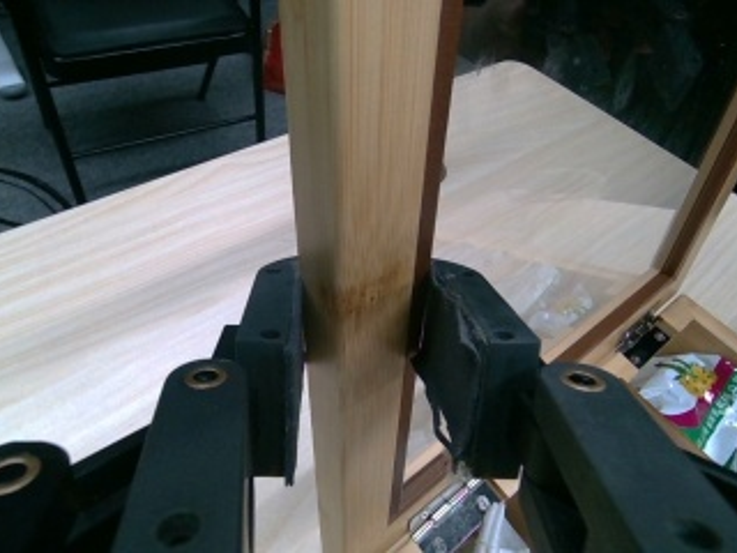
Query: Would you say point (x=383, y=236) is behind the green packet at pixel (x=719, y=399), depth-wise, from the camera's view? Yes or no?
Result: No.
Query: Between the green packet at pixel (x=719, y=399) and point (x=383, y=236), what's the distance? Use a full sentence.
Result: As the crow flies, the green packet at pixel (x=719, y=399) to point (x=383, y=236) is 24.6cm.
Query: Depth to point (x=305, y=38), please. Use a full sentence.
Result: The distance between the lens and point (x=305, y=38) is 6.8cm.
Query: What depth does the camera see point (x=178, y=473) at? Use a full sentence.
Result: Seen from the camera, point (x=178, y=473) lies at a depth of 5.3cm.
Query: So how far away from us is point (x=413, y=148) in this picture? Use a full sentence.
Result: Point (x=413, y=148) is at a depth of 8.0cm.
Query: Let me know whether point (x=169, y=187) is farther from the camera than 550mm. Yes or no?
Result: No.
